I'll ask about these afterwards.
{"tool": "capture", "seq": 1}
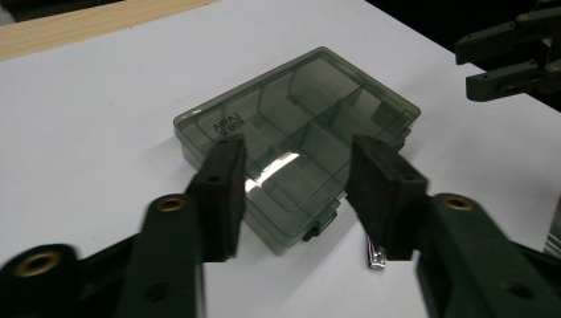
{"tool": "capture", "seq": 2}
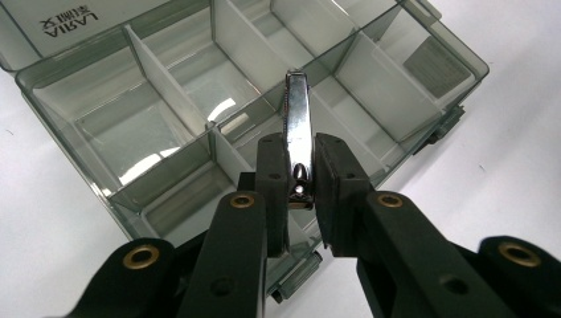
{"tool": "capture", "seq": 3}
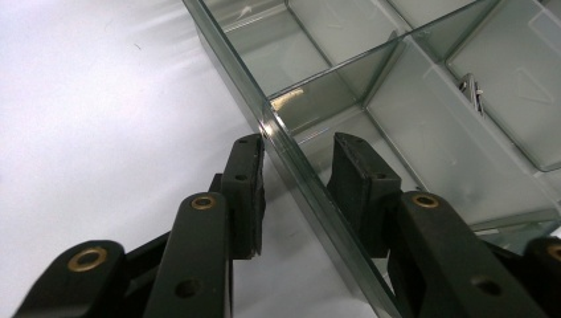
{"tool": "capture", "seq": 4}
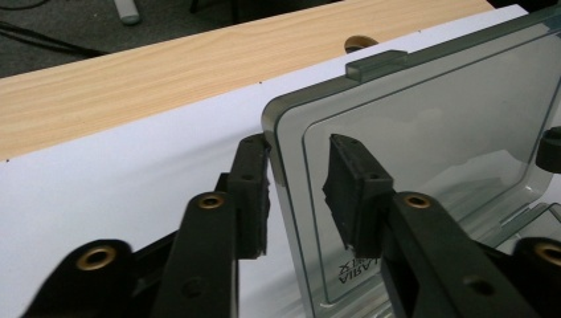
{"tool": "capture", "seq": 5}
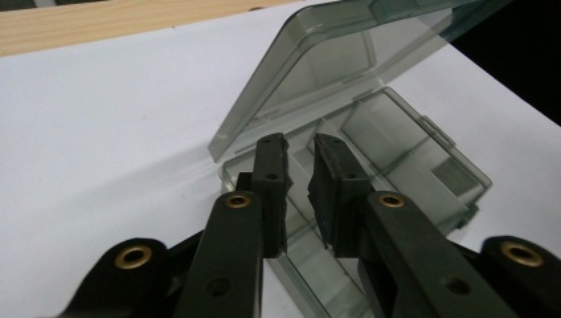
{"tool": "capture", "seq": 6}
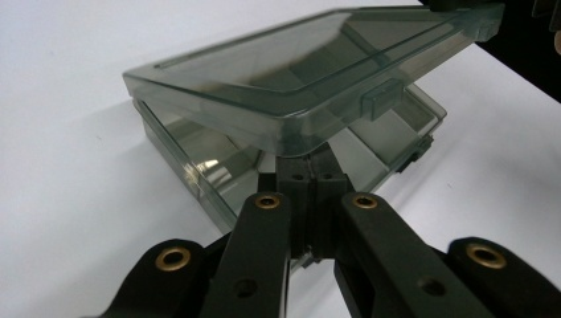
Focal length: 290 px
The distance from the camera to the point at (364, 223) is 3 inches.
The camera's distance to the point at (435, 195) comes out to 9 inches.
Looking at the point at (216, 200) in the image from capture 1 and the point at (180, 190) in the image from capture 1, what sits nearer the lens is the point at (216, 200) in the image from capture 1.
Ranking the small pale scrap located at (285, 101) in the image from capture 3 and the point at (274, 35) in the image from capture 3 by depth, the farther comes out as the point at (274, 35) in the image from capture 3.
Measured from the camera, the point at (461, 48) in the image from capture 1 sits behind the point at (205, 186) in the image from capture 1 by 6 inches.
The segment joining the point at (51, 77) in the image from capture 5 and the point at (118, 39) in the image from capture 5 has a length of 3 inches.
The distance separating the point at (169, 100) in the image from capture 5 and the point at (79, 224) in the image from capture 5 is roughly 5 inches.
